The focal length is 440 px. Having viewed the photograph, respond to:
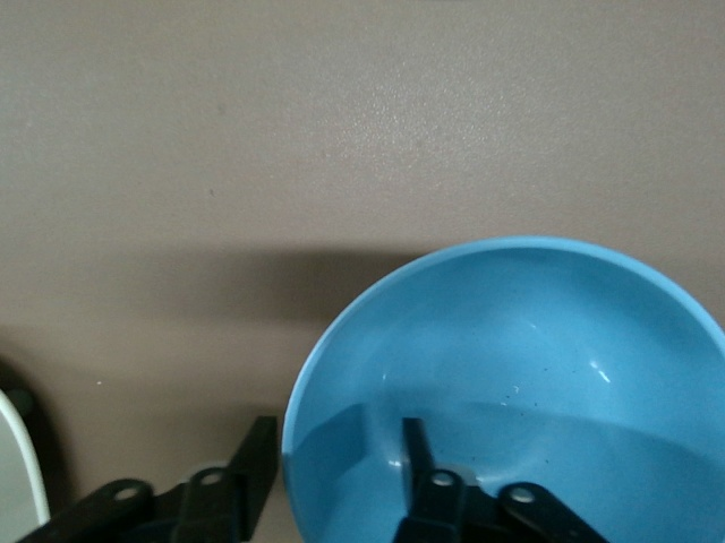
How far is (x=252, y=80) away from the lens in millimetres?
163

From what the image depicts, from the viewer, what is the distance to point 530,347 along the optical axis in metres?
0.157

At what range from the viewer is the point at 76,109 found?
0.169 meters

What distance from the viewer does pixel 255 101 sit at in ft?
0.540

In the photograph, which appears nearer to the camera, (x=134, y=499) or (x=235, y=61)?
(x=134, y=499)

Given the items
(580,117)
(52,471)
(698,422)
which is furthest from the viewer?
(52,471)

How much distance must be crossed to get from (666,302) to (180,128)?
0.173 meters

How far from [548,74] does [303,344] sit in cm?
13.8

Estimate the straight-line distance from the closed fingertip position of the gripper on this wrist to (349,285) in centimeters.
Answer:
5.9

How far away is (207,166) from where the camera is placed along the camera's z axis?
17.0 cm

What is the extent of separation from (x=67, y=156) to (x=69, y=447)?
0.414ft

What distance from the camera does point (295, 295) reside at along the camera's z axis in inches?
6.92

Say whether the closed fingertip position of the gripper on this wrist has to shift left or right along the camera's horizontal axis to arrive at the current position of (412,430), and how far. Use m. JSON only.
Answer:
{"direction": "right", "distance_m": 0.026}

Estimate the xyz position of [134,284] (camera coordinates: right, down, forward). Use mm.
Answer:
(-95, 3, 179)

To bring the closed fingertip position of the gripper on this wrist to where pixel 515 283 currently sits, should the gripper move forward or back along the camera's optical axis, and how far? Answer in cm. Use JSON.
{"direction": "back", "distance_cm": 2.2}

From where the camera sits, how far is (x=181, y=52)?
0.535 feet

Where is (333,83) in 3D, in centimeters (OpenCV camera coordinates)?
(-1.2, -7.2, 16.2)

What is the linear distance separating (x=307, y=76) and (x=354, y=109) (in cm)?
2.1

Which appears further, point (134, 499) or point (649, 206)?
point (649, 206)

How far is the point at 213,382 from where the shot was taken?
185 millimetres

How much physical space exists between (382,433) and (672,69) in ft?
0.553

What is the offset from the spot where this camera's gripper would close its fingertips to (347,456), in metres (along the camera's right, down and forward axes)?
(0.004, 0.001, -0.010)

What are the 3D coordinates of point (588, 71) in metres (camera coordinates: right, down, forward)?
(0.080, -0.074, 0.156)

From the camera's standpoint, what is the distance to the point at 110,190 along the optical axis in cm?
17.3

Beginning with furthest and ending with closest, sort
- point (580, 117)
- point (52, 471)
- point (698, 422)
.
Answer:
point (52, 471), point (580, 117), point (698, 422)

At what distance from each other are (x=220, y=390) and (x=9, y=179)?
0.120 meters

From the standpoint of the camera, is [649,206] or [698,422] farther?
[649,206]
